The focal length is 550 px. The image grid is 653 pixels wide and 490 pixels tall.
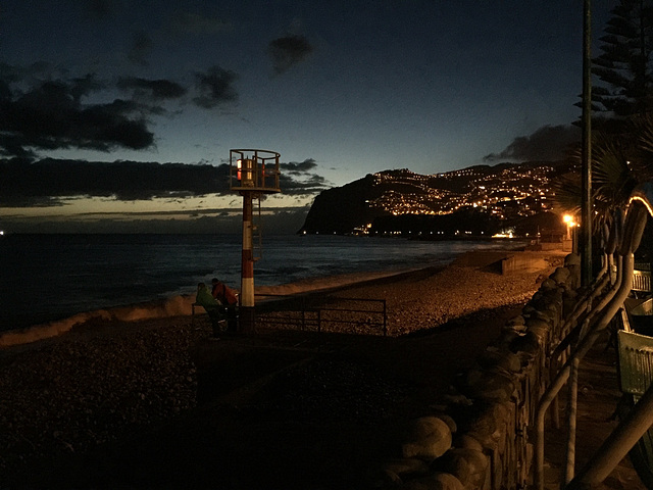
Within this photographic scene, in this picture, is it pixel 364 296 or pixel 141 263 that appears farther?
pixel 141 263

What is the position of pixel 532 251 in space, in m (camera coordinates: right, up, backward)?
(11.57, -0.37, -30.84)

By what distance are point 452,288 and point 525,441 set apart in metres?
20.0

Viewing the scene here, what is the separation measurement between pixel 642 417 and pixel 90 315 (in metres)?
23.3

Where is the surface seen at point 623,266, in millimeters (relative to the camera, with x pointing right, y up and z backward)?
(1529, -113, -2818)

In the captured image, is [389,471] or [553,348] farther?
[553,348]

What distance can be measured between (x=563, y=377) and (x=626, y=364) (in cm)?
37

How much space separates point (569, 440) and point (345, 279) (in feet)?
115

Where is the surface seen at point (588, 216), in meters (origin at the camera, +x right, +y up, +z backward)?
(4.17, 0.45, -8.73)

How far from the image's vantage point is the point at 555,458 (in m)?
3.90

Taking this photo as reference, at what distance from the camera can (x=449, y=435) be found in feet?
7.48

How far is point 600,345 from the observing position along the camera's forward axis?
747 centimetres

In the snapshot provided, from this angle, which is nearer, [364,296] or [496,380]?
[496,380]

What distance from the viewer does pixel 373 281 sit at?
110 feet

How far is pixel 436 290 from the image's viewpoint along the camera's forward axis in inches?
906

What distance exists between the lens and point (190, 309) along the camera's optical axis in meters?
23.7

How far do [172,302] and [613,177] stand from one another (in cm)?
2091

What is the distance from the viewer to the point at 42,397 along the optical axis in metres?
9.70

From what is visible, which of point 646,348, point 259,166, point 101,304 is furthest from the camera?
point 101,304

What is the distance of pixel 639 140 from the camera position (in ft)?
22.6

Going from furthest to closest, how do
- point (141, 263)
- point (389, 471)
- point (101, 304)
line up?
point (141, 263) > point (101, 304) > point (389, 471)

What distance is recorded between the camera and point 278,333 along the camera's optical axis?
11867mm

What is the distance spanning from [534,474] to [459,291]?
18794mm
